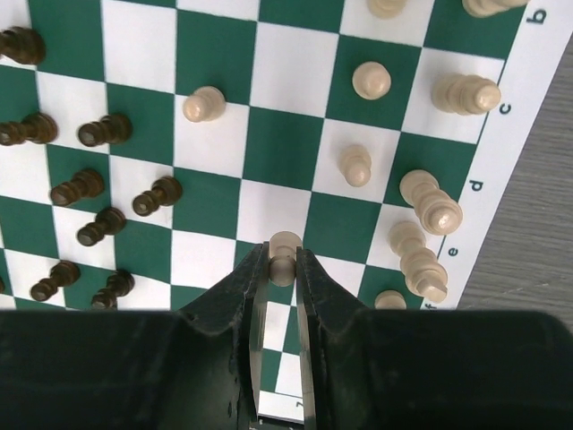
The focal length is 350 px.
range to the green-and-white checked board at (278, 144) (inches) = 6.9
